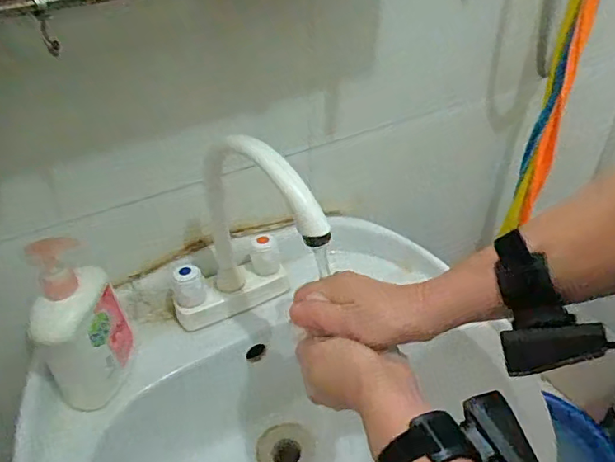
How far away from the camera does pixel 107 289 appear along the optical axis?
518 mm

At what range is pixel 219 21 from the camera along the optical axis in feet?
1.667

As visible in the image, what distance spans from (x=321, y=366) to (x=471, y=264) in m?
0.145

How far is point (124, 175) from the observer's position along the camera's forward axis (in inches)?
22.08

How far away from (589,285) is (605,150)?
2.580 feet

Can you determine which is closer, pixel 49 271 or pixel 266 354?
pixel 49 271

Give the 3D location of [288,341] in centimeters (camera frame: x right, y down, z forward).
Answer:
(-2.4, 13.7, 64.1)

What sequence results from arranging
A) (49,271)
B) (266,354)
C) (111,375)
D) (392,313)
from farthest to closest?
(266,354), (111,375), (49,271), (392,313)

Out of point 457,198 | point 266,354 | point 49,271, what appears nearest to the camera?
point 49,271

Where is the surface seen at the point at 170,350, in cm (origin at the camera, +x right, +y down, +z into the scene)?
(-15.7, 13.6, 59.0)

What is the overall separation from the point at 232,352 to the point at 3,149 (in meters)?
0.319

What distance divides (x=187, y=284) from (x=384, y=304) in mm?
264

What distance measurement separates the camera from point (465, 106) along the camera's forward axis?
31.16 inches

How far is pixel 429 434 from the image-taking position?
330 mm

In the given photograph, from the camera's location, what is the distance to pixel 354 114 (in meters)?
0.680

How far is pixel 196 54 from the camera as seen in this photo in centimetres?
52.3

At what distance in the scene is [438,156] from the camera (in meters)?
0.799

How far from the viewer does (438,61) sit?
71.5 centimetres

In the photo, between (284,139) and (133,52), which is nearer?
(133,52)

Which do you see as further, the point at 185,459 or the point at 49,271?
the point at 185,459

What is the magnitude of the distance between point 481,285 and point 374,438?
0.464 feet

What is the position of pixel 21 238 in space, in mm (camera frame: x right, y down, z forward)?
(-302, 8, 545)

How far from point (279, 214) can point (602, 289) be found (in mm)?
418
